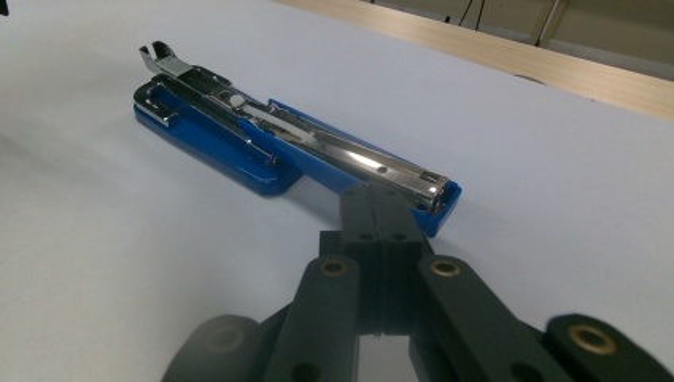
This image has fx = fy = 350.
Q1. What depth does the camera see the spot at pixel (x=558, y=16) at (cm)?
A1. Roughly 112.3 cm from the viewpoint.

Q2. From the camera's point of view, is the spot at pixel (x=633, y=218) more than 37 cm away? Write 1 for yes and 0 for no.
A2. 0

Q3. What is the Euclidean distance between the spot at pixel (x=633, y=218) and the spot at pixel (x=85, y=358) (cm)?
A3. I get 25.5 cm.

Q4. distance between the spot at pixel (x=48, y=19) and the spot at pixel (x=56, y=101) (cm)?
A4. Straight line: 16.0 cm.

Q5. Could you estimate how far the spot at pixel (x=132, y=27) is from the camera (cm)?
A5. Estimated at 32.5 cm.

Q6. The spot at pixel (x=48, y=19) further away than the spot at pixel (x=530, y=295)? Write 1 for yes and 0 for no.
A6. 1

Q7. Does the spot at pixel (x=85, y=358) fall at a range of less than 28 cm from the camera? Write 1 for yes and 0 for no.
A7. 1

